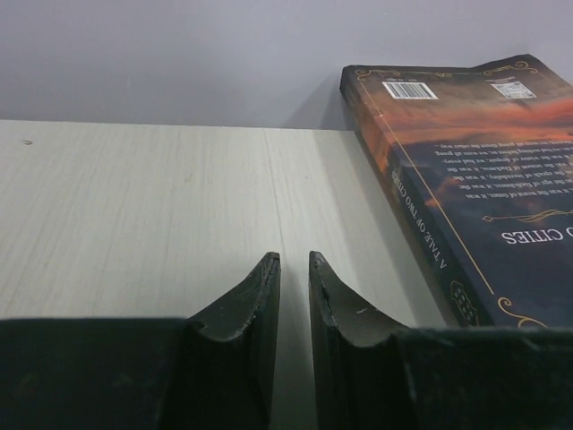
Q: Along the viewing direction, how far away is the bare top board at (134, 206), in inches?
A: 7.4 inches
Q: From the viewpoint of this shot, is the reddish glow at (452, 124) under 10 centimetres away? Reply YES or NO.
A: NO
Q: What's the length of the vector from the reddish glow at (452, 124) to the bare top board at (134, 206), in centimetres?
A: 18.9 centimetres
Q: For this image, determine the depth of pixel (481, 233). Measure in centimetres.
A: 15.1 centimetres
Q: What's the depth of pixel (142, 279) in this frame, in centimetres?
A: 16.1 centimetres
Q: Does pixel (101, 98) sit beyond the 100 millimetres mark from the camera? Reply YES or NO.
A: YES
